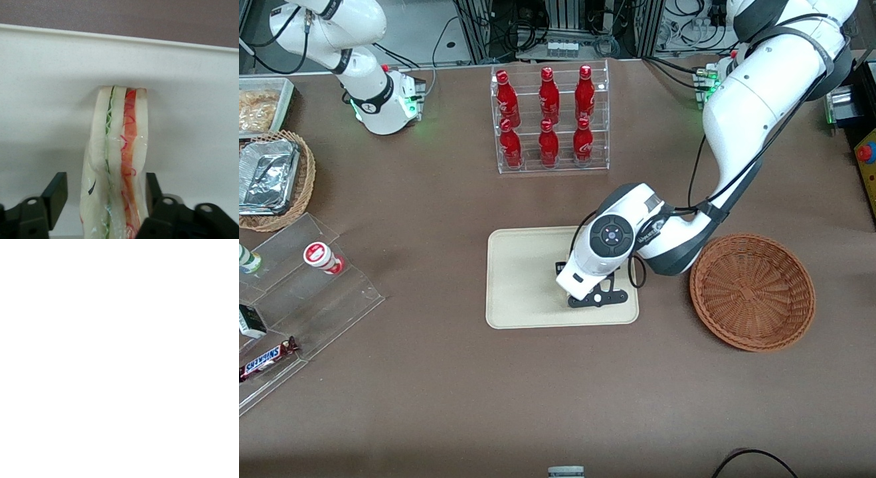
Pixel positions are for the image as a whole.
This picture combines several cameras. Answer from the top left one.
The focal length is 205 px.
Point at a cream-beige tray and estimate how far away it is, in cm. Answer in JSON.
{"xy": [26, 91], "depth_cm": 20.3}
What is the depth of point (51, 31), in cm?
18.8
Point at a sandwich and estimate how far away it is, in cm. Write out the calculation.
Position in the image: (117, 144)
Edge pixels: (83, 162), (145, 162)
Size in the image = 145 - 83 = 62 px
True size ≈ 5.4 cm
Distance from the camera = focal length * true size / size in the image = 205 * 5.4 / 62 = 17.9 cm
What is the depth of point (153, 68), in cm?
20.9
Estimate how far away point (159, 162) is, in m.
0.243
